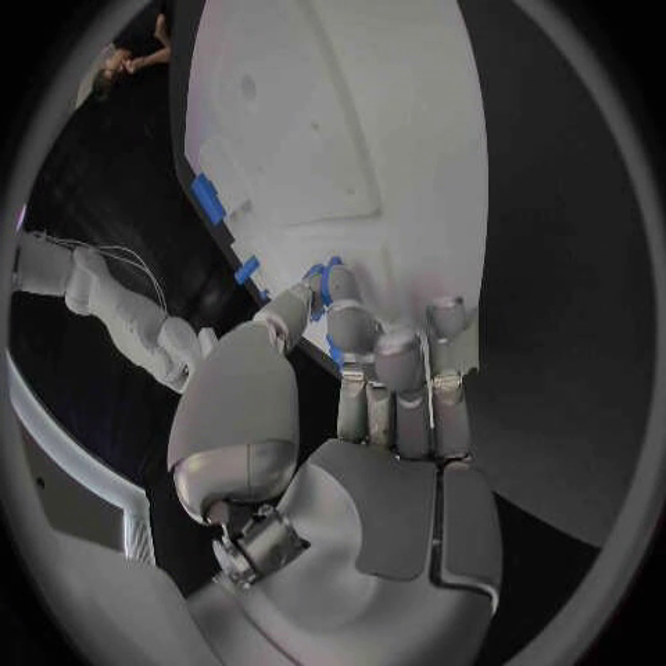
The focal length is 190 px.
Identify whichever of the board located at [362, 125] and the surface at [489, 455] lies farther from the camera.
The surface at [489, 455], by depth.

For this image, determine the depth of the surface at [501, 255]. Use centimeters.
Its depth is about 6.4 centimeters.

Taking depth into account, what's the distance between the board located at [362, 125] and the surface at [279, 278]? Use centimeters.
It's about 20.9 centimeters.

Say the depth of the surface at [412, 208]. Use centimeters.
7.7 centimeters.

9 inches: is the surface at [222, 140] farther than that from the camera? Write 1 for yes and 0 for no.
0

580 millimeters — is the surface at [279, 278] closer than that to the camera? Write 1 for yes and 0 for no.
1

